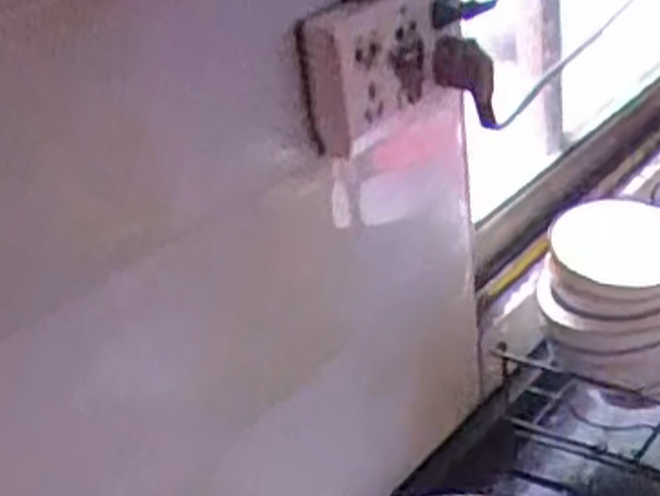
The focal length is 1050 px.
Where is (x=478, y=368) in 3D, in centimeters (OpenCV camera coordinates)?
(12.7, 10.3, 89.5)

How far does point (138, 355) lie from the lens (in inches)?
34.84

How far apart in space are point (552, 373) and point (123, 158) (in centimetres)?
37.9

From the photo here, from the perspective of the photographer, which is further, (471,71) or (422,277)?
(422,277)

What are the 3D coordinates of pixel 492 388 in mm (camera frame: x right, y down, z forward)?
(140, 121, 900)

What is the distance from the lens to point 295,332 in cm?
85.6

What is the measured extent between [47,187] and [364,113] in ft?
0.986

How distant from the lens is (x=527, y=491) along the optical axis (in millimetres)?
868

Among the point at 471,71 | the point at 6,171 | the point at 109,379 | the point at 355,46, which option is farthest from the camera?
the point at 109,379

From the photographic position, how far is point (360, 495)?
0.915 meters

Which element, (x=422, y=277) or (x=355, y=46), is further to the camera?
(x=422, y=277)

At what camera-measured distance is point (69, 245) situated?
85.5 centimetres

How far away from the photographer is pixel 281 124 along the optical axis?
0.717 meters

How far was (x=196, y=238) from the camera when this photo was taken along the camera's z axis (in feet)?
2.688

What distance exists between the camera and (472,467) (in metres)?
0.886

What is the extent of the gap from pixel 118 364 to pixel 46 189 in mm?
162

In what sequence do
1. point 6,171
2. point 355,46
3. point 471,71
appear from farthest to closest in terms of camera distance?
point 6,171 > point 471,71 > point 355,46

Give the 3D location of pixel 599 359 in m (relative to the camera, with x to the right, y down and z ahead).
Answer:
(0.204, 0.084, 0.789)

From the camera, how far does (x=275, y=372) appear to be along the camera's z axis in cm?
87.2

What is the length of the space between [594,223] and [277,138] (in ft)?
0.874

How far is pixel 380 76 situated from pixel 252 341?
0.977ft

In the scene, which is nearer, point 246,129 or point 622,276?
point 246,129

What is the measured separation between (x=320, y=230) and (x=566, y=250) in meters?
0.206
